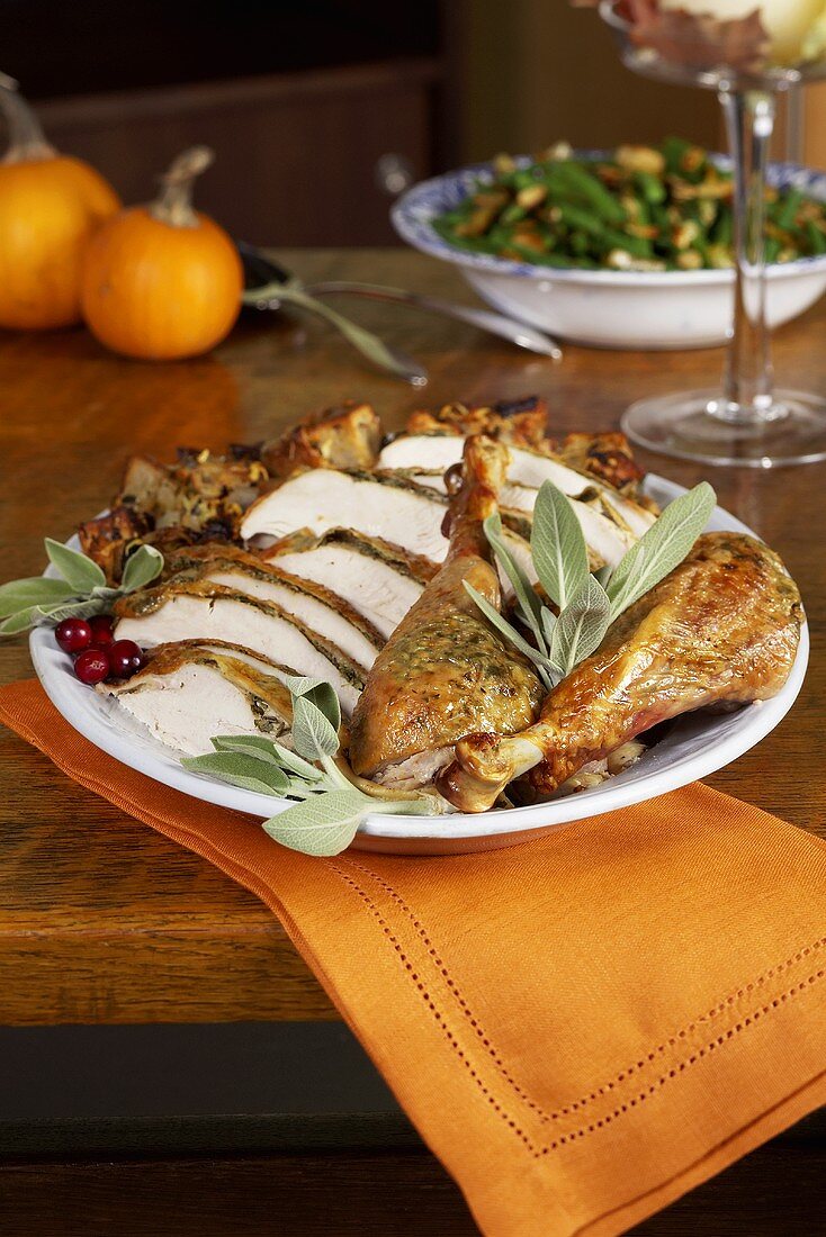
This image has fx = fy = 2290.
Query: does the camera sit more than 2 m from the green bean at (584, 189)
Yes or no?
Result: no
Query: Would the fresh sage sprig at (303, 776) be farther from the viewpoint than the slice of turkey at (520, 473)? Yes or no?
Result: no
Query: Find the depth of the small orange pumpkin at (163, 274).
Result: 1.446 m
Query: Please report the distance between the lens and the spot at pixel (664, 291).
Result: 1.438 m
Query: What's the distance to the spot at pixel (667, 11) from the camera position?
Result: 1.215 m
